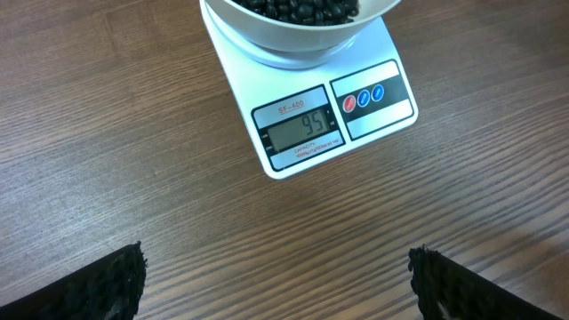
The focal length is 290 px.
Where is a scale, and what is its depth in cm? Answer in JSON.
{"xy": [326, 99], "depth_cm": 24.7}
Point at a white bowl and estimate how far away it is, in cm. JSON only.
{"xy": [285, 36], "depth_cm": 17.7}
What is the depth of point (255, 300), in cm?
24.1
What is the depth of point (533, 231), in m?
0.284
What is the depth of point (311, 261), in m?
0.251
